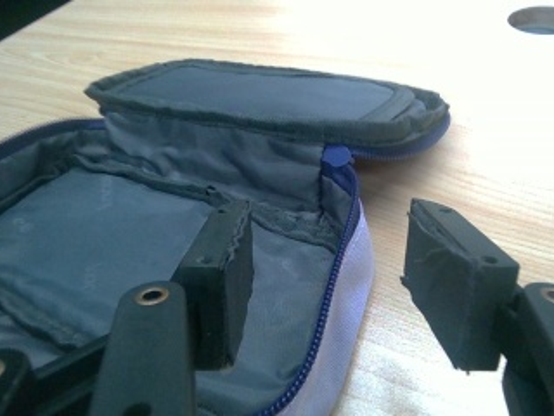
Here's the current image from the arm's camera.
Query: Tell me: the spot at x=227, y=378 or the spot at x=75, y=241, which is nearer the camera? Tell me briefly.
Result: The spot at x=227, y=378 is the nearer one.
Query: How far does the camera sit from the spot at x=501, y=184? Tell me briefly.
Result: That's 183 mm.
Query: Find the distance between the spot at x=430, y=193 and the camera. Tell me briefly.
Result: The depth is 189 mm.
